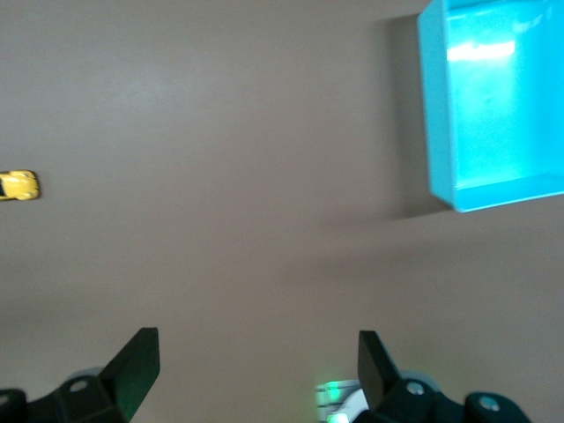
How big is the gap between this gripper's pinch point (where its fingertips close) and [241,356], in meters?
0.548

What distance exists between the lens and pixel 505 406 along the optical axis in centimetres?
9.2

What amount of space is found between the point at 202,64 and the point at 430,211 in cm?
46.6

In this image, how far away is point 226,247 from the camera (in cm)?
61.1

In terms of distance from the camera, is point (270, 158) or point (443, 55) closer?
point (443, 55)

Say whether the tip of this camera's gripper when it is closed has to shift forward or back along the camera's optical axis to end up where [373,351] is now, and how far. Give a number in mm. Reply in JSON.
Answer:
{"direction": "back", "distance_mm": 37}

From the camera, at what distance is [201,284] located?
623 millimetres

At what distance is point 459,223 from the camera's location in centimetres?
62.5

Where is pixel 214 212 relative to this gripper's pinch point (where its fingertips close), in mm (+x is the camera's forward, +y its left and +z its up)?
(432, 111, 60)

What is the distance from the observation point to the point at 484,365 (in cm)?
69.6

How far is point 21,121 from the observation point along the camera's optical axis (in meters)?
0.545

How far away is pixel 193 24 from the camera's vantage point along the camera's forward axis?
20.83 inches

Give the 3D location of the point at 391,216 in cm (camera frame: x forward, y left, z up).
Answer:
(61.5, -19.4, -0.6)

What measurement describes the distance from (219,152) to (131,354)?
478 millimetres

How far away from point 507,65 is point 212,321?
27.00 inches

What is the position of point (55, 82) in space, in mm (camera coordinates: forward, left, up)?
(535, 363, 207)

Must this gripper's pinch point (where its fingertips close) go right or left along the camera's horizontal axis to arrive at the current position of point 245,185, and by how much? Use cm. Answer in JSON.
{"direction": "left", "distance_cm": 5.6}

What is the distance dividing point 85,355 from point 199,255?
0.985 feet

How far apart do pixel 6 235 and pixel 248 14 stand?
55.4cm

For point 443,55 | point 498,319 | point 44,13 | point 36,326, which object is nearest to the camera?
point 443,55

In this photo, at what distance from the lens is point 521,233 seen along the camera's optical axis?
2.085 ft

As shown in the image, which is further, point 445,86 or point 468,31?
point 468,31

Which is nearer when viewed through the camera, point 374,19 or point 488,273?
point 374,19

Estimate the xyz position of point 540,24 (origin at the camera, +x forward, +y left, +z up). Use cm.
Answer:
(55.8, -42.2, 31.1)

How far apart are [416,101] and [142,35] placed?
0.456 metres

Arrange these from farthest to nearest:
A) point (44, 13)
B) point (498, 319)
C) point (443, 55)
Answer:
point (498, 319), point (44, 13), point (443, 55)

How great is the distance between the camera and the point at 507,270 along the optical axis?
0.651 meters
